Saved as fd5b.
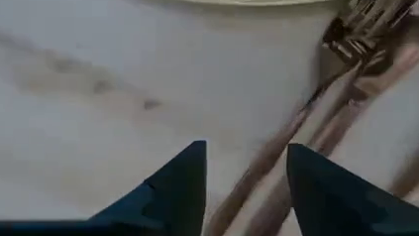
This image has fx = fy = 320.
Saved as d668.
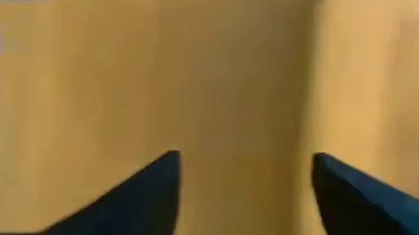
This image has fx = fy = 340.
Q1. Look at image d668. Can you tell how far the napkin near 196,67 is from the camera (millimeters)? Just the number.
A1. 204

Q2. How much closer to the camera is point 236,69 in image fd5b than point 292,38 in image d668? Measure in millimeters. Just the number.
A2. 53

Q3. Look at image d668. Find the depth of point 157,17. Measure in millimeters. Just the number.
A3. 217

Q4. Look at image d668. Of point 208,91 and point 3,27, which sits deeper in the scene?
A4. point 3,27

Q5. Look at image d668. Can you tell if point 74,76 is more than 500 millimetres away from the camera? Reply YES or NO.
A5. NO

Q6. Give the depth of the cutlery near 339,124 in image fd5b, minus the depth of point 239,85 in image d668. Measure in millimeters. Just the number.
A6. -48

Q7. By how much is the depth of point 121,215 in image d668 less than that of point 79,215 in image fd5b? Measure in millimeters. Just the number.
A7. 143

